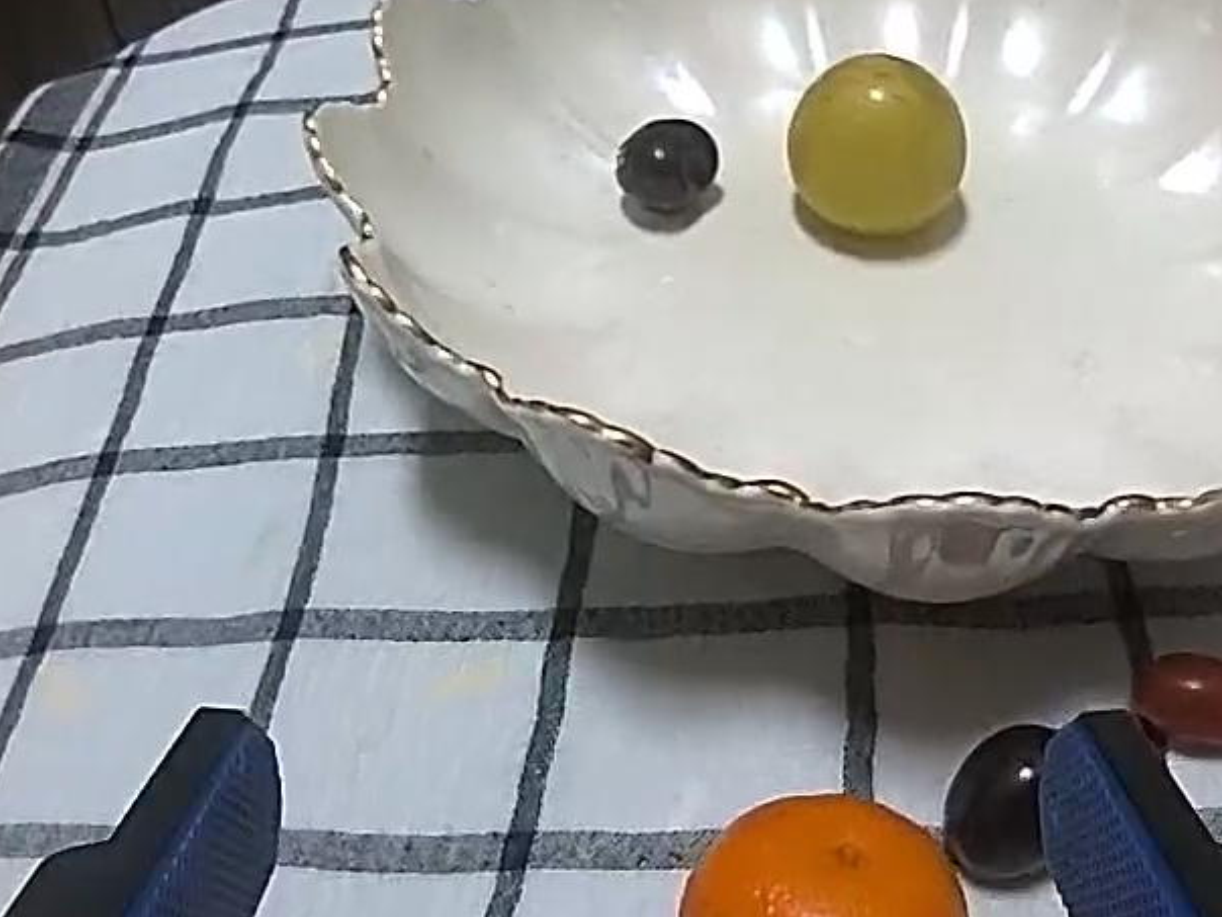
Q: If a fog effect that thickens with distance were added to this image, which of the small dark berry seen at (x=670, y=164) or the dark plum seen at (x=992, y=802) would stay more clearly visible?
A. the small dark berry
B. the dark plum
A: B.
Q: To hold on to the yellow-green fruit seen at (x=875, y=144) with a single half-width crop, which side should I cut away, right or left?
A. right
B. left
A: B.
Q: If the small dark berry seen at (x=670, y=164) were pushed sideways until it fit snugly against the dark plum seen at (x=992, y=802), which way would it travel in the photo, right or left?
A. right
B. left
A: A.
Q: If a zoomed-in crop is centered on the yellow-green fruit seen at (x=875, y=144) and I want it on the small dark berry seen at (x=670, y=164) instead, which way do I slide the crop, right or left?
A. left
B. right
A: A.
